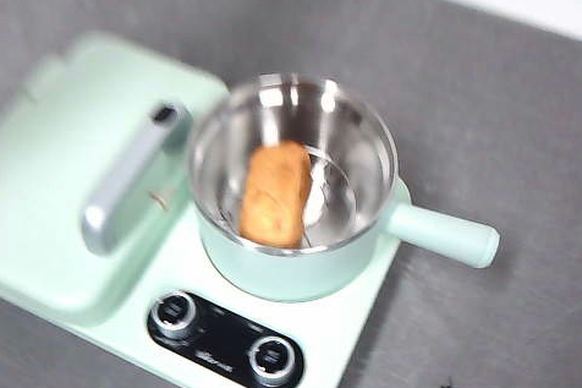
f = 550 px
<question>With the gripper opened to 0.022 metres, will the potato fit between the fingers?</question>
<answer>No</answer>
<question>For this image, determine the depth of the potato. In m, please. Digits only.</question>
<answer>0.39</answer>
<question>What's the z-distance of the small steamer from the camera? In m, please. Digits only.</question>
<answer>0.40</answer>
